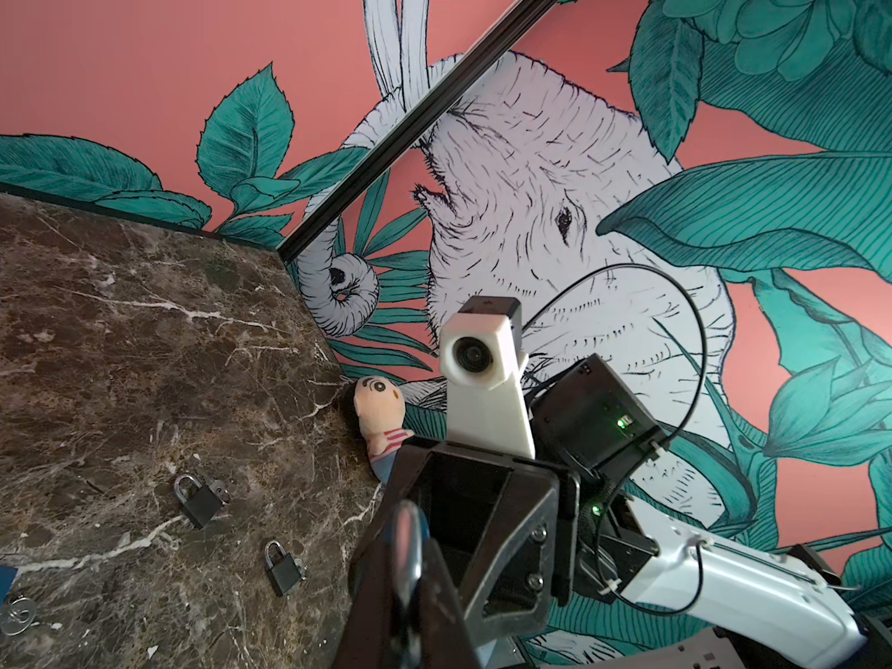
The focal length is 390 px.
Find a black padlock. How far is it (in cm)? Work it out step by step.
Pixel: (205, 502)
Edges: (183, 473), (215, 513)
Span in the image = sqrt((215 - 183)**2 + (513 - 473)**2) = 51 px
Physical span ~ 5.2 cm
Distance from the camera = focal length * physical span / span in the image = 390 * 5.2 / 51 = 39.8 cm
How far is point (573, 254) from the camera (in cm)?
67.2
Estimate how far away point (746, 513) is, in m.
0.599
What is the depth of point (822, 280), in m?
0.545
